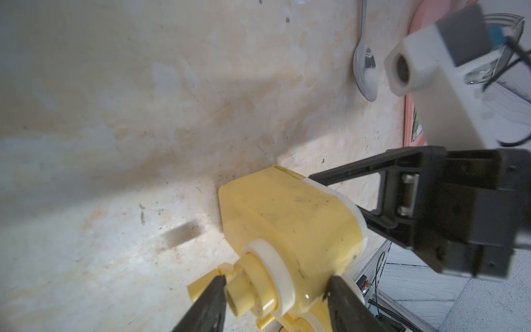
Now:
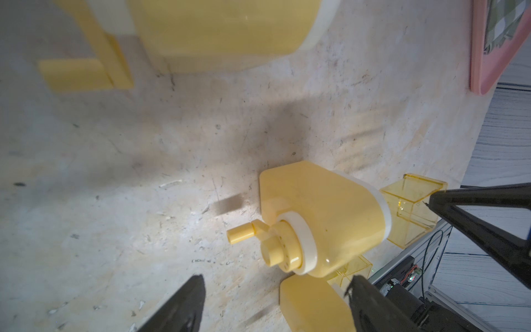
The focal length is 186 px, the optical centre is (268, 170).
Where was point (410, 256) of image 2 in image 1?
[363, 275]
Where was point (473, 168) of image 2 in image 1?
hidden
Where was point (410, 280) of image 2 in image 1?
[363, 292]
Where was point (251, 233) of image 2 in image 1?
[272, 319]
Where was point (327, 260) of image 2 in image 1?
moved
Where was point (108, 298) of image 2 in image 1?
out of view
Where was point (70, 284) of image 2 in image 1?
out of view
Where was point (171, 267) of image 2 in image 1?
out of view
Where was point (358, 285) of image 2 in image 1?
on the gripper
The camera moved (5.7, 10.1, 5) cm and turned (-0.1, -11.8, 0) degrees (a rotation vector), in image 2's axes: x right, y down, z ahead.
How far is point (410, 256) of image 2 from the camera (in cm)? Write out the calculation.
Same point in image 1: (363, 275)
Lens distortion: small, but non-square pixels can throw off triangulation
Depth ≈ 41.7 cm
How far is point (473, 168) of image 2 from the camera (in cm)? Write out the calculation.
Same point in image 1: hidden, so can't triangulate
Depth ≈ 43.5 cm
